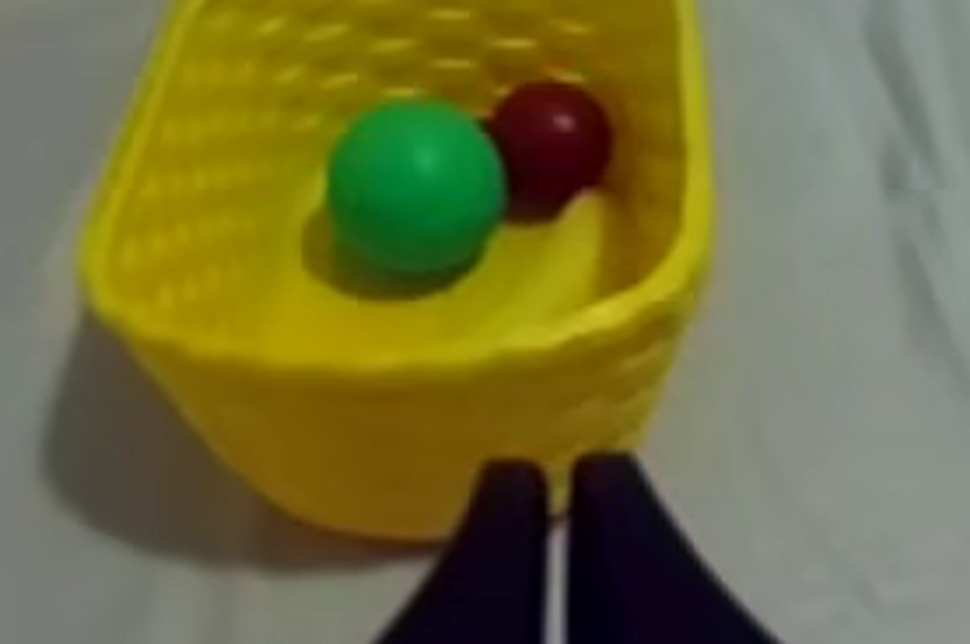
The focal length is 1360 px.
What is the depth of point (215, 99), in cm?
50.8
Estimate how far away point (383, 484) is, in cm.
39.9
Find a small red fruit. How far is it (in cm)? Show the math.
Position in the image: (551, 141)
Edge pixels: (537, 83), (569, 202)
Size in pixels = √((569 − 537)² + (202 − 83)²) = 123 px
Actual size ≈ 4.8 cm
Distance = focal length × actual size / size in pixels = 1360 × 4.8 / 123 = 53.1 cm
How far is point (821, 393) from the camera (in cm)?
46.4
